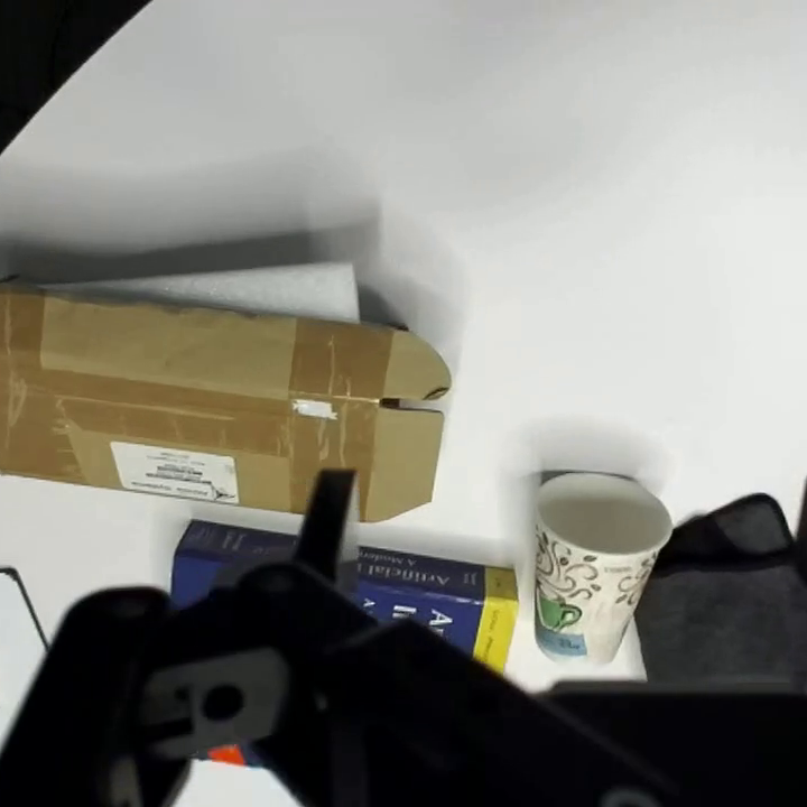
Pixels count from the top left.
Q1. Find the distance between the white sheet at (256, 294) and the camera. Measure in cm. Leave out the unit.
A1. 46.0

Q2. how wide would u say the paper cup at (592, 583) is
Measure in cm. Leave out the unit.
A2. 7.5

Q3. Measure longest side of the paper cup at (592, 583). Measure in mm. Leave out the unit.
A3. 131

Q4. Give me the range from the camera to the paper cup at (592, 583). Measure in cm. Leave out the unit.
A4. 51.8

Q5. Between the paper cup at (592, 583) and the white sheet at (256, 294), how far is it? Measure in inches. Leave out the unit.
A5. 10.7

